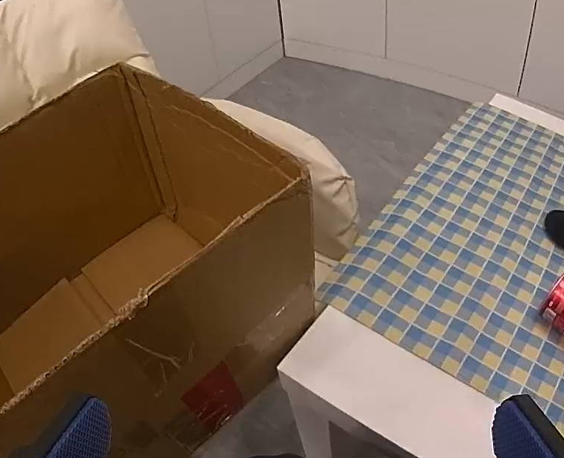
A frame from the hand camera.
**Question:** depth check: point <186, 277> vs the empty cardboard box seen at <95, 257>, which is farther
Answer in a sentence.
**Answer:** The empty cardboard box seen at <95, 257> is further.

**Question:** Hey, which is nearer the camera, point <479, 277> or point <146, 442>? Tell me briefly.
**Answer:** Going with point <146, 442>.

**Question:** Depth to point <397, 56>, please. Tell me briefly.
**Answer:** Close to 145.8 cm.

**Question:** which one is more distant point <215, 393> or point <76, 188>
Tell me briefly.
**Answer:** Probably point <76, 188>.

**Question:** Tell me how far into the scene point <481, 80> sits, measured from the camera. Answer in a sentence.
**Answer:** The camera is 132.6 cm from point <481, 80>.

**Question:** What's the as-the-crow-flies distance from the empty cardboard box seen at <95, 257> to point <479, 277>? Answer in a sentence.
**Answer:** I get 43.9 cm.

**Question:** I want to know how far point <215, 393> is from point <397, 56>. Tell me briefly.
**Answer:** About 140.4 cm, straight-line.

